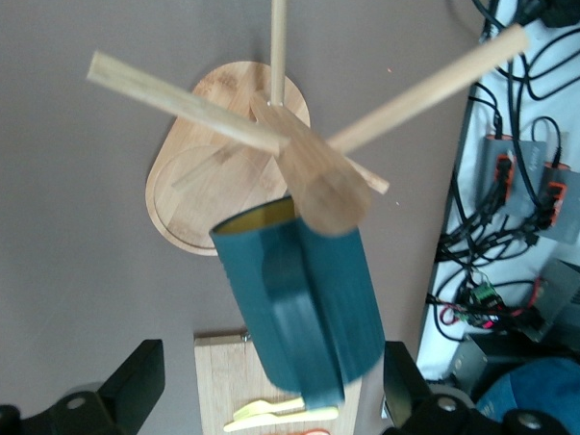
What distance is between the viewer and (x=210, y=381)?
507 millimetres

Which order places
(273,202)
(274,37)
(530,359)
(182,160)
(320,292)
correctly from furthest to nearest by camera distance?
(530,359)
(182,160)
(274,37)
(273,202)
(320,292)

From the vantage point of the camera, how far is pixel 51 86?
1.147 feet

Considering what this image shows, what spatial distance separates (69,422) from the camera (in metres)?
0.099

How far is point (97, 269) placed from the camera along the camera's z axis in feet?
1.416

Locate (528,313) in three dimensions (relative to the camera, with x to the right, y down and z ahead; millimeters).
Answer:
(359, 144, 547)

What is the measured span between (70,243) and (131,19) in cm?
24.3

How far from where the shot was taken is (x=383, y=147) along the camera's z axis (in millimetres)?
426

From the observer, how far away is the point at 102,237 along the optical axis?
417 millimetres

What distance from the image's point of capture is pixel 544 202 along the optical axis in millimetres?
444

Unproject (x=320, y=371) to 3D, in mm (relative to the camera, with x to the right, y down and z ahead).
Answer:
(13, 67, 160)

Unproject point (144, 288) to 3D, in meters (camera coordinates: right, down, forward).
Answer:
(-0.175, 0.085, 0.451)

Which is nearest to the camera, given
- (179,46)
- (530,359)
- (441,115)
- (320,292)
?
(320,292)

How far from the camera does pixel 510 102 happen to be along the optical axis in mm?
425

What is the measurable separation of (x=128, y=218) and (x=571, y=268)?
0.593 metres

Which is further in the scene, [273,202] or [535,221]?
[535,221]

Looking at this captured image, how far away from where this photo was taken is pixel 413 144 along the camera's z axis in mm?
431

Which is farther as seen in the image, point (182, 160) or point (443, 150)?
point (443, 150)

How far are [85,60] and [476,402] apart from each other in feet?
2.221

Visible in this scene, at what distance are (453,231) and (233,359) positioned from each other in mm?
329

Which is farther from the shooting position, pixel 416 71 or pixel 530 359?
pixel 530 359

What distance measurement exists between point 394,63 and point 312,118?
0.340 feet

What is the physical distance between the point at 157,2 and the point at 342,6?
0.567 ft
